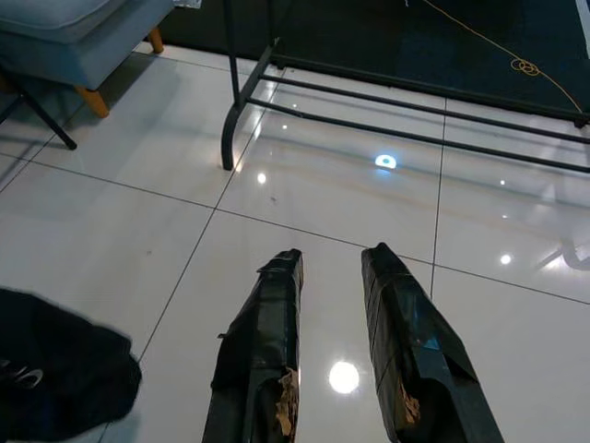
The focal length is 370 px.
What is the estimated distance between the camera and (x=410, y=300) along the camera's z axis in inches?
2.89

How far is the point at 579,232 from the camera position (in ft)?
2.892

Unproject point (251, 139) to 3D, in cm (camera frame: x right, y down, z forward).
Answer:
(-12.3, -21.0, 101.4)

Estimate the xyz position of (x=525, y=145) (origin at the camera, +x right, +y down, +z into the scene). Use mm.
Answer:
(636, -198, 1029)

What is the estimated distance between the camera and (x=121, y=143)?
0.992 m

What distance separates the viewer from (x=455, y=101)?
1.124 metres

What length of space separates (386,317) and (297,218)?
807mm

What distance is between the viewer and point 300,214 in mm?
887

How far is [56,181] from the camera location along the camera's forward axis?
3.021 feet

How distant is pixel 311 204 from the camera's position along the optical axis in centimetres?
90.2

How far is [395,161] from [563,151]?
1.558 feet

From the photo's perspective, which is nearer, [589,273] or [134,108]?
[589,273]

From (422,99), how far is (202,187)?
709 millimetres

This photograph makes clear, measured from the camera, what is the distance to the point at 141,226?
0.859 m

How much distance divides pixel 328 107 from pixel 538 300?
2.360 feet

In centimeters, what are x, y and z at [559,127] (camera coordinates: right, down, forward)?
(76.5, -25.8, 107.7)

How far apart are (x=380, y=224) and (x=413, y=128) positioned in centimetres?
34.9

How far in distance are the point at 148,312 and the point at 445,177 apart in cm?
77.4

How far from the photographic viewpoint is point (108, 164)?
3.124 ft

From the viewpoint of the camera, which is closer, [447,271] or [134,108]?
[447,271]
